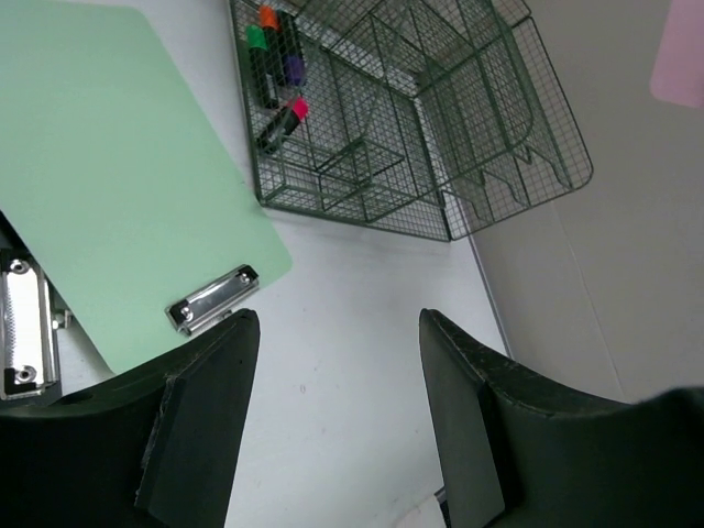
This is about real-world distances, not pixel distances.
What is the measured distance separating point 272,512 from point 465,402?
33.6 centimetres

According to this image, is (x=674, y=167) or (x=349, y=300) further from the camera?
(x=674, y=167)

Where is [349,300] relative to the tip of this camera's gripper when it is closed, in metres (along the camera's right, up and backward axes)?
(-0.001, -0.020, -0.365)

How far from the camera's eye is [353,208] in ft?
1.89

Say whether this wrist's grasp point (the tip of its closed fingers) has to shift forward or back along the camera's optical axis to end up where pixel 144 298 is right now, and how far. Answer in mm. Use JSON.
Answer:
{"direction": "forward", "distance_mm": 189}

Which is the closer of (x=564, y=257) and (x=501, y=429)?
(x=501, y=429)

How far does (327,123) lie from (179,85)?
0.21 m

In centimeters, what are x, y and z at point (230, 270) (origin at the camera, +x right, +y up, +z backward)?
(-11.8, 0.0, -40.7)

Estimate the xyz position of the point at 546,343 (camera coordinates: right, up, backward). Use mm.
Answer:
(354, -136, -794)

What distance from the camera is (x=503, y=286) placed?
0.84 meters

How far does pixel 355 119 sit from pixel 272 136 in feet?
0.68

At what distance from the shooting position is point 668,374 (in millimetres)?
670

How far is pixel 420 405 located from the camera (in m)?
0.55

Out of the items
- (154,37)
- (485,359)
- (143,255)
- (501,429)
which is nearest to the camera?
(501,429)

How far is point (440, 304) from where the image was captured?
66.1cm

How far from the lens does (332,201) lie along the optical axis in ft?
1.79

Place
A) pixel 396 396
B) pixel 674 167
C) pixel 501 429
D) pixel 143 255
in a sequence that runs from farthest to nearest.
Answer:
pixel 674 167, pixel 396 396, pixel 143 255, pixel 501 429

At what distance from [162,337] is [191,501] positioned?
0.28 meters

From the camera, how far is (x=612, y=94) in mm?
697

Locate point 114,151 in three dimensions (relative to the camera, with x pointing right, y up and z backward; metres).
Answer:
(-0.203, 0.101, -0.361)

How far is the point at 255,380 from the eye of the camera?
1.275 ft

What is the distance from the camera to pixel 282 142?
50.5 centimetres

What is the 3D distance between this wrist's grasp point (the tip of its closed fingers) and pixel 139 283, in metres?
0.25

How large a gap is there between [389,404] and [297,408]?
0.452ft

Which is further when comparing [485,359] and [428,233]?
[428,233]

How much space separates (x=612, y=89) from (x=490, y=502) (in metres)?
0.81

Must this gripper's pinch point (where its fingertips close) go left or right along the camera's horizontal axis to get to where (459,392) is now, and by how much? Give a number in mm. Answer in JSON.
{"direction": "right", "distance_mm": 28}
